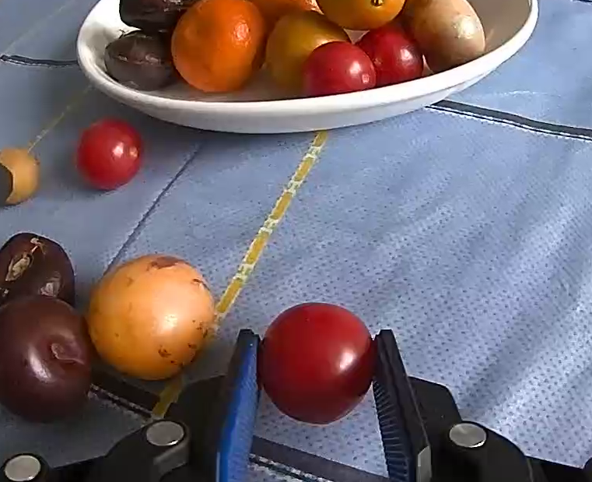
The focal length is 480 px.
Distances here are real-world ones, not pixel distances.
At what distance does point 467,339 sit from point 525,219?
55 mm

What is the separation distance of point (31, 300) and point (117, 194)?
7.9 cm

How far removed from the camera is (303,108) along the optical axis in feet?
0.531

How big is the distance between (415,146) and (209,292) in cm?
10.5

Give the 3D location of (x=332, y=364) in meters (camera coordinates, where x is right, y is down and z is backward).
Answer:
(0.009, 0.030, -0.113)

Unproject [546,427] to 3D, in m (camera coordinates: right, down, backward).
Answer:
(0.072, 0.055, -0.118)

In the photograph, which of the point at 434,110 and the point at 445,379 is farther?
the point at 434,110

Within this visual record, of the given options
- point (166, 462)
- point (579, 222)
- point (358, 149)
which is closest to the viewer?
point (166, 462)

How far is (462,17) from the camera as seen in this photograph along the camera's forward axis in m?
0.171

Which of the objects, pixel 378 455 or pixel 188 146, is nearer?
pixel 378 455

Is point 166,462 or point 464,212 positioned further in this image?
point 464,212

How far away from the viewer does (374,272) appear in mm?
161

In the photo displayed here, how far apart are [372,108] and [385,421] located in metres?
0.109

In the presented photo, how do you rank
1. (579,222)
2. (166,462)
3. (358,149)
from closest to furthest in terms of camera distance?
(166,462) < (579,222) < (358,149)

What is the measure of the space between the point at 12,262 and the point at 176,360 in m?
0.083

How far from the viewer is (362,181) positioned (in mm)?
187

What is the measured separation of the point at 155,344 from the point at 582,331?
0.434 ft

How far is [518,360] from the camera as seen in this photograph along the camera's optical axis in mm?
133

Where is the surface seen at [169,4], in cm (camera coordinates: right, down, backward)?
(-6.1, -11.2, -20.3)

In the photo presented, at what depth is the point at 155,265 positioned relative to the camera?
142 millimetres

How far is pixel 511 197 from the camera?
6.75 inches

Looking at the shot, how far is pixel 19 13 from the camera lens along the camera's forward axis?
1.290 feet

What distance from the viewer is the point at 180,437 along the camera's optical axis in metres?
0.080
